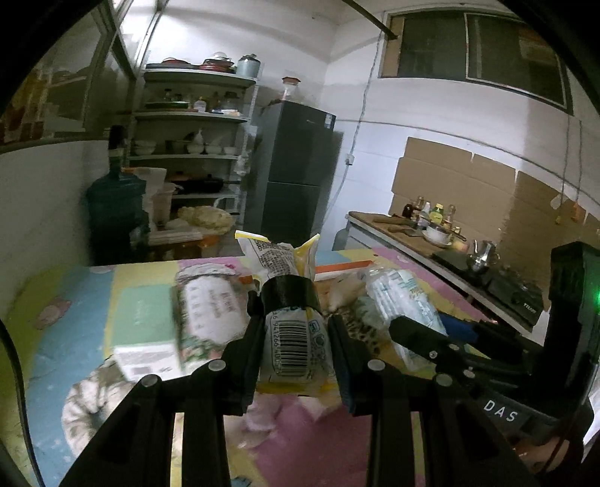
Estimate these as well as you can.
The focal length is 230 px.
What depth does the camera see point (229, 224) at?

125.7 centimetres

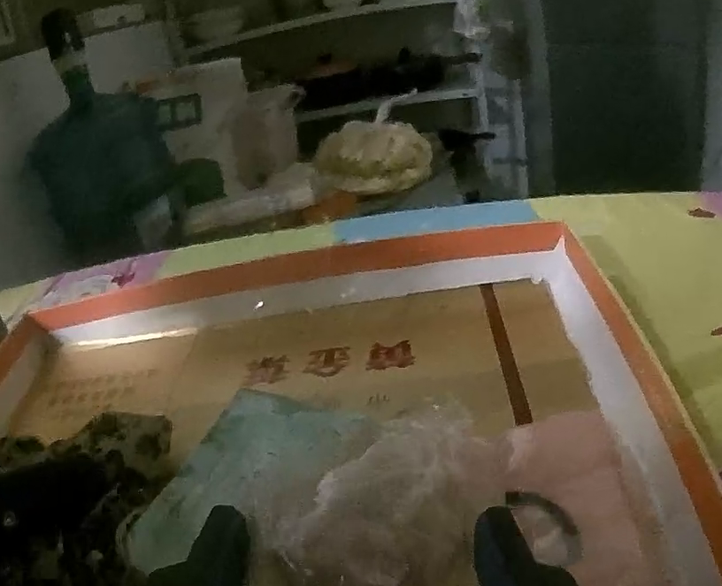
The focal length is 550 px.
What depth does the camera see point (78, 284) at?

38.6 centimetres

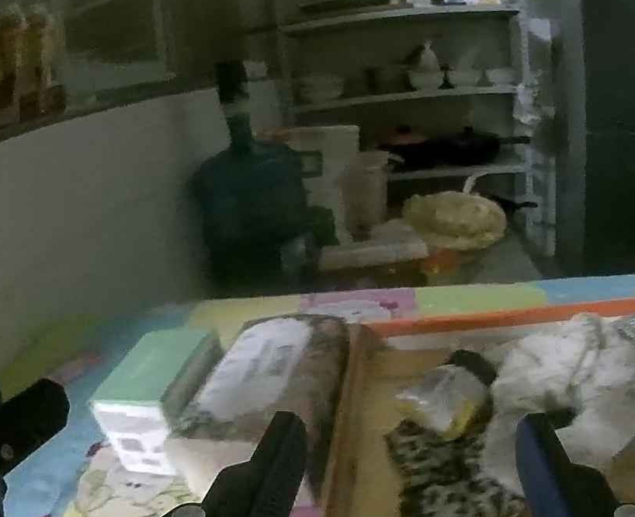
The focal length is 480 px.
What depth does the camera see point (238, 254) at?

111.5 centimetres

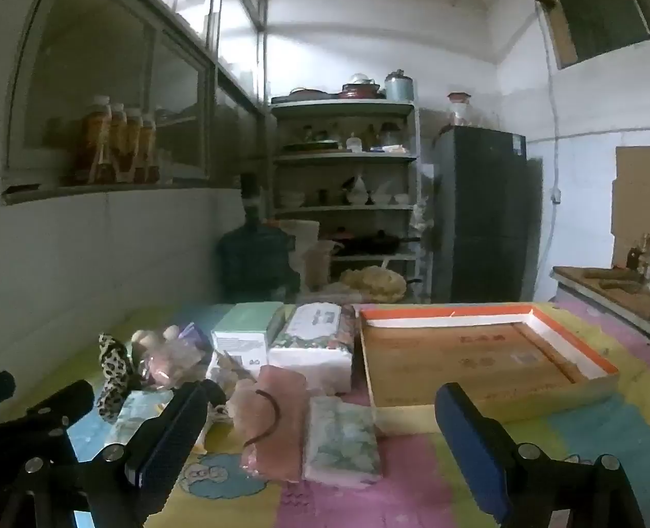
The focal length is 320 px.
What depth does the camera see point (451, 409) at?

8.9 centimetres

